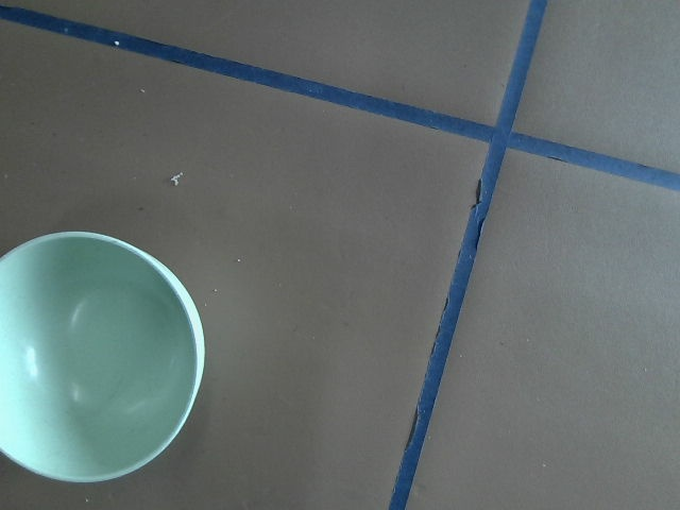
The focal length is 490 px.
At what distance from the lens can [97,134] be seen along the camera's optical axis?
0.316 meters

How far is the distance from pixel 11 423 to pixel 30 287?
0.248ft

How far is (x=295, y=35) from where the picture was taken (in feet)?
1.008

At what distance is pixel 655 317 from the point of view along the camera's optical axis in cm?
30.2

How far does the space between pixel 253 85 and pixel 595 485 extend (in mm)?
330

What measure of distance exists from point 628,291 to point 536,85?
13.9 centimetres

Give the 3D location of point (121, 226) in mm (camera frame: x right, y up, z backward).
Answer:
(-142, 17, -317)

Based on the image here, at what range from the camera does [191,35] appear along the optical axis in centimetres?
31.1

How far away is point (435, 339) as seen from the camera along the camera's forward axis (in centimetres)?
30.9

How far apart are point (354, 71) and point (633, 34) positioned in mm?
171

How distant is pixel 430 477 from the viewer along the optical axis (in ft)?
1.020

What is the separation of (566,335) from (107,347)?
0.284 m

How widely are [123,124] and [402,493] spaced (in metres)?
0.295

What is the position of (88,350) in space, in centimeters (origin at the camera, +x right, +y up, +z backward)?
(-15.5, -5.9, -30.2)

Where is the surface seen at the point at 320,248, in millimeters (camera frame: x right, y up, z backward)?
(-13, 3, -311)

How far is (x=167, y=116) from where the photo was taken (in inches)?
12.32

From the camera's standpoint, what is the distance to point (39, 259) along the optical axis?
0.268 metres

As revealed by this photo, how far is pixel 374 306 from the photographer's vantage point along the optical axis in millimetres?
310
